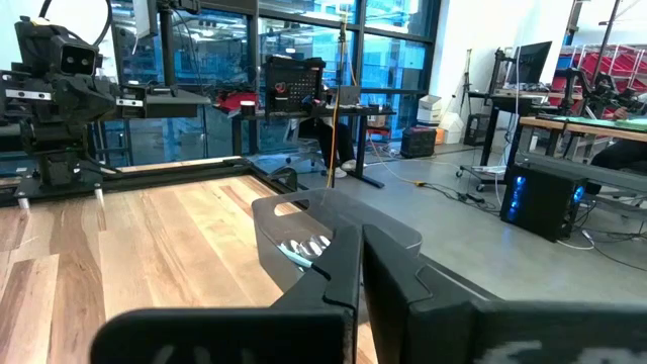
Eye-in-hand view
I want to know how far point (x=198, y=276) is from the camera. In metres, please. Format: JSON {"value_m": 0.41}
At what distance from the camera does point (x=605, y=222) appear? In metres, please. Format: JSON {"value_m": 2.86}
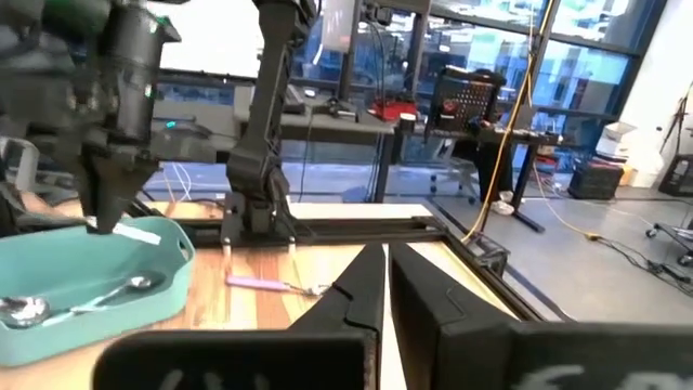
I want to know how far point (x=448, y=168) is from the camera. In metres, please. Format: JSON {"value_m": 3.68}
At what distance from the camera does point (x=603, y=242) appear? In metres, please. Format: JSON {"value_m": 2.97}
